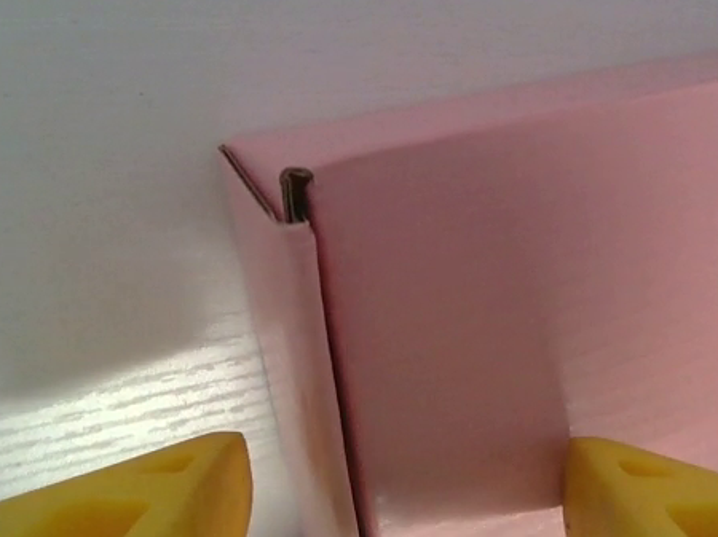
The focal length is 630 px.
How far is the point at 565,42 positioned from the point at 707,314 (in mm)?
58

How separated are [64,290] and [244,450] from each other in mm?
38

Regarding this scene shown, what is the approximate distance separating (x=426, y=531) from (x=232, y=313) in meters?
0.050

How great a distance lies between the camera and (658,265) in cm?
9.2

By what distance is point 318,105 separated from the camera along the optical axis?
0.105 meters

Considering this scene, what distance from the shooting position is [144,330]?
0.108 metres

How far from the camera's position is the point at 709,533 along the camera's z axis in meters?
0.071

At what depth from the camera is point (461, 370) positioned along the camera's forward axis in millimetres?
83

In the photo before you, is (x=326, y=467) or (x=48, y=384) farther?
(x=48, y=384)

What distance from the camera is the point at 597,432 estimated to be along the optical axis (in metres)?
0.092

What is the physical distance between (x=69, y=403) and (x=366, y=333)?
5.9 cm

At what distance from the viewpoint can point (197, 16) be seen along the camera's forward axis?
9.3cm

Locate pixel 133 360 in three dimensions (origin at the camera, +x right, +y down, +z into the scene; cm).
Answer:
(-3.8, 1.5, 10.9)

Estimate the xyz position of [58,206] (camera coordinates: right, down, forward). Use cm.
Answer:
(-4.5, -0.9, 9.6)

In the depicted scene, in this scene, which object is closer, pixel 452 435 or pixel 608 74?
pixel 452 435

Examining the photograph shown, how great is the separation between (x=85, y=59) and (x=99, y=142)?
0.47 inches

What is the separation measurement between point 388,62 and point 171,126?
0.038 meters

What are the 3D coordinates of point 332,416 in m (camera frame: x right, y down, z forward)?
(-0.003, 0.019, 0.080)

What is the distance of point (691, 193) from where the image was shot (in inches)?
3.55

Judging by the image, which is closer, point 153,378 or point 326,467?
point 326,467

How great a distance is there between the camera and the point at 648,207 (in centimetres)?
8.8
